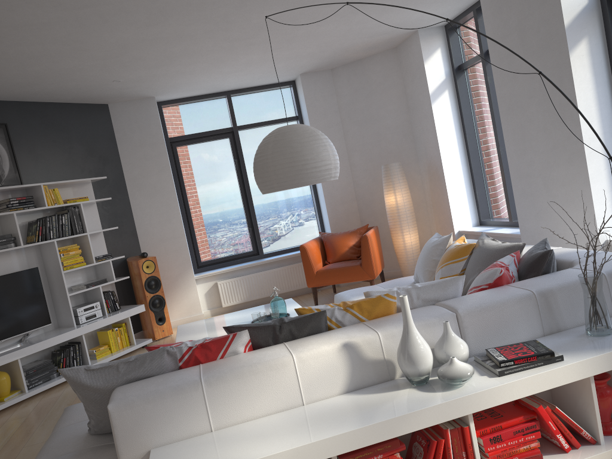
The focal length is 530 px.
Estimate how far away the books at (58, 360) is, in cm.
547.1
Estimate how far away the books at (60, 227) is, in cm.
571.1
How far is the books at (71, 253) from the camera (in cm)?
585.1
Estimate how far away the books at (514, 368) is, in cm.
237.8
